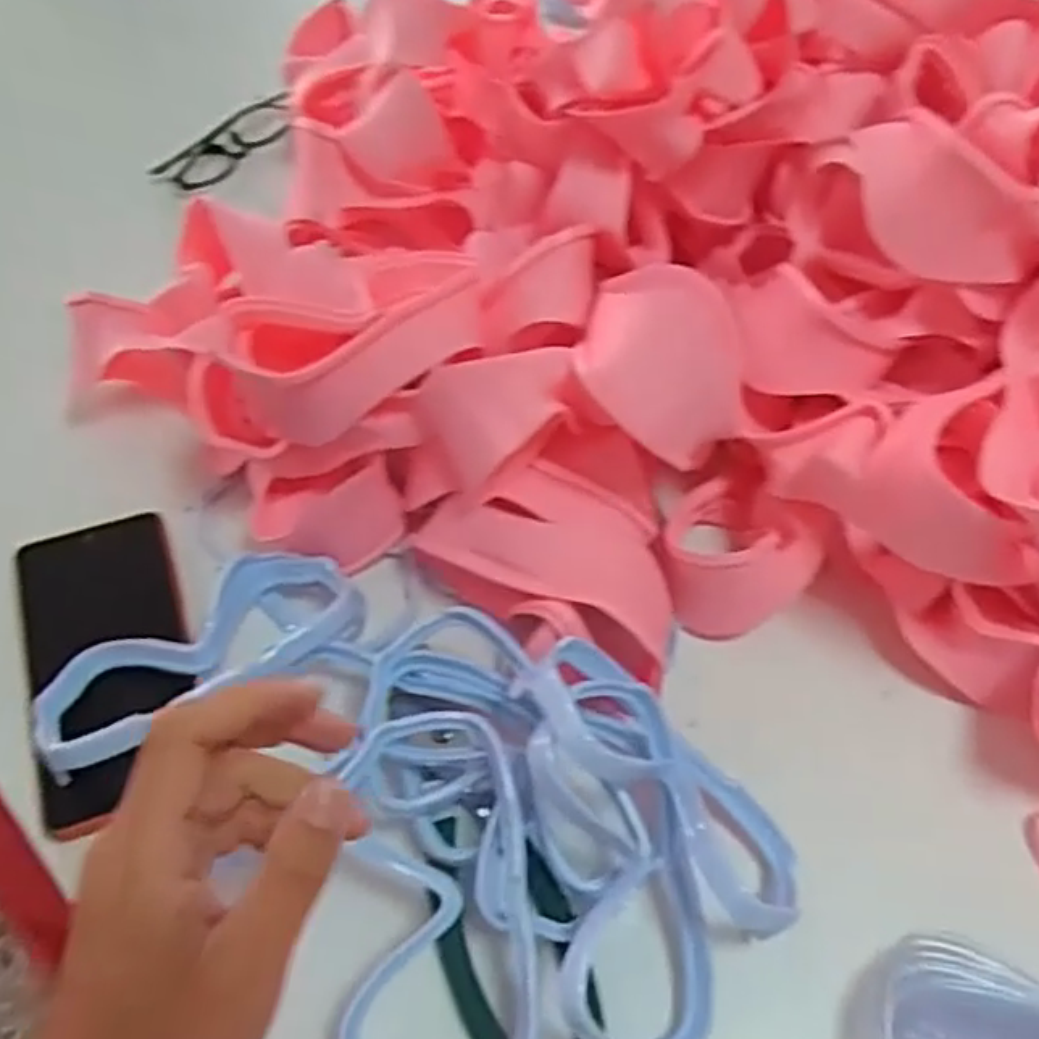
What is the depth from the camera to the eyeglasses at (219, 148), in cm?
76.1
